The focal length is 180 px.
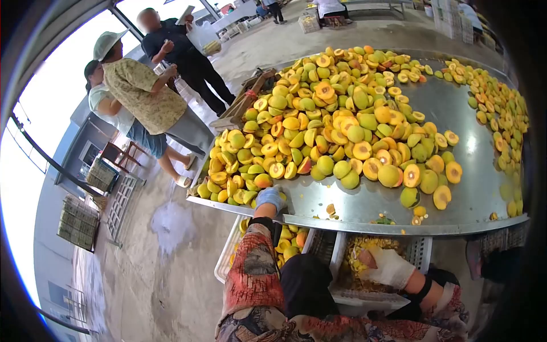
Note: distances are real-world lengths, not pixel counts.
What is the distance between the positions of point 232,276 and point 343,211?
349mm

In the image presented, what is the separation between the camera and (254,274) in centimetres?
27.9

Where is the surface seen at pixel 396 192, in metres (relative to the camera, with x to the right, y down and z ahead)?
(0.382, 0.058, 0.413)

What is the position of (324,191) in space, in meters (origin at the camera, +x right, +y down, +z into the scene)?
(0.177, 0.058, 0.527)

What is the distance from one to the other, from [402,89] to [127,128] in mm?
1875

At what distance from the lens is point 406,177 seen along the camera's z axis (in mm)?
373

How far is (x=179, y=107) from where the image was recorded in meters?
0.90

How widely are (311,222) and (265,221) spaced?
0.13 metres

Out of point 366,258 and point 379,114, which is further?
point 379,114

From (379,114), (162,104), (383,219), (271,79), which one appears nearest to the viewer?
(383,219)

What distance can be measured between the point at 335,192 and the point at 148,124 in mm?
1078

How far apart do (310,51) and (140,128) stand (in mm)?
2327

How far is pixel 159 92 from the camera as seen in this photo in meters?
0.78

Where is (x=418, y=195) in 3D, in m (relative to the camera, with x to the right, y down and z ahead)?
(0.410, 0.062, 0.342)

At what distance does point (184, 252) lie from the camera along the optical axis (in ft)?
3.89

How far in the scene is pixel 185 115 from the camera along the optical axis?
1.01 metres

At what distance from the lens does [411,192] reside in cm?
35.2

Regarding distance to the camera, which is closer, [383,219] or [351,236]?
[383,219]

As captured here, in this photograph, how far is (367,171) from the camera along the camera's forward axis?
1.475 feet

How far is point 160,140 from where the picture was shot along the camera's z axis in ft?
4.24

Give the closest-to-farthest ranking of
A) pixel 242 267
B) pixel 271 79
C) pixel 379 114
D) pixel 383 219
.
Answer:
pixel 242 267 < pixel 383 219 < pixel 379 114 < pixel 271 79

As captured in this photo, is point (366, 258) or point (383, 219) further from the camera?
point (383, 219)

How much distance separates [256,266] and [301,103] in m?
0.56
